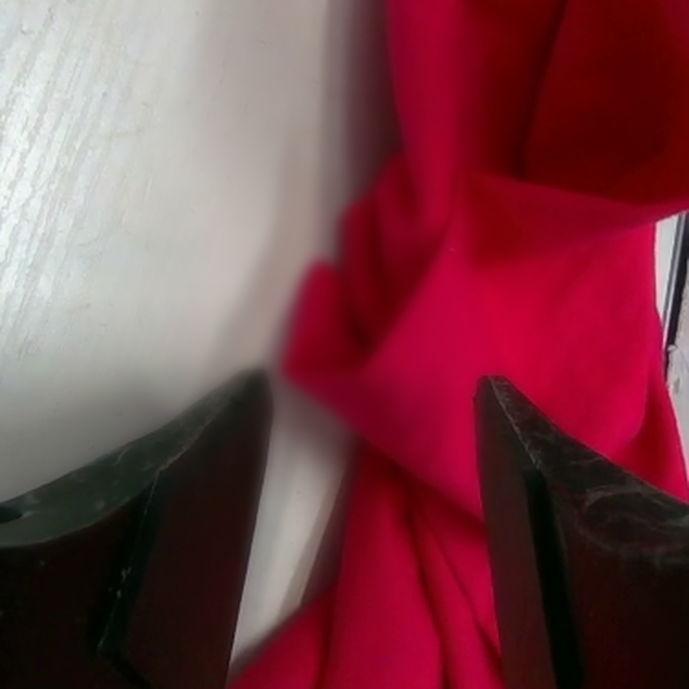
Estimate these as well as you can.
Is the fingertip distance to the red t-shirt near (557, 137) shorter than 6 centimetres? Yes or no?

no

